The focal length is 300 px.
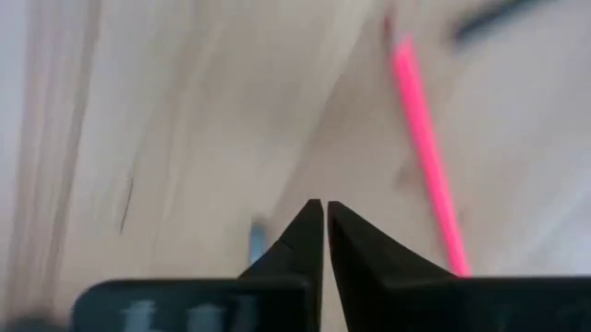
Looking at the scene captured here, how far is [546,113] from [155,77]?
168 millimetres

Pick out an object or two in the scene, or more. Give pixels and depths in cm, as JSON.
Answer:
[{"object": "pink pencil", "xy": [427, 152], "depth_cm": 13.5}]

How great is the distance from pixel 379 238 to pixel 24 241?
0.177 m

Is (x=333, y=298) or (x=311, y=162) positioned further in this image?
(x=333, y=298)

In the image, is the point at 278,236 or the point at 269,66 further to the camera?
the point at 278,236

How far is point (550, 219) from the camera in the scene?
15.3 cm

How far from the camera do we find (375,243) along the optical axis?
71mm

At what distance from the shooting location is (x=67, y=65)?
11.7cm

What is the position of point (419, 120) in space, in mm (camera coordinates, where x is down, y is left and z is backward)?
(-20, -55, -129)

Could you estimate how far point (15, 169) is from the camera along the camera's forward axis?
0.134 m

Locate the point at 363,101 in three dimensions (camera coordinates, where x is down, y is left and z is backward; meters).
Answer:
(-0.027, -0.029, -0.126)

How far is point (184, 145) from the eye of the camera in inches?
5.18

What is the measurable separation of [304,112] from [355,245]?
0.232 feet

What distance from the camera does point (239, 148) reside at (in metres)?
0.133

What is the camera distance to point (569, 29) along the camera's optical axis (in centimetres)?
11.6

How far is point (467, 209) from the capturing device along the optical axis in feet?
0.489

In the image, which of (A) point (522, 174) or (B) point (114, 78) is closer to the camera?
(B) point (114, 78)

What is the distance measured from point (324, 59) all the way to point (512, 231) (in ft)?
0.440
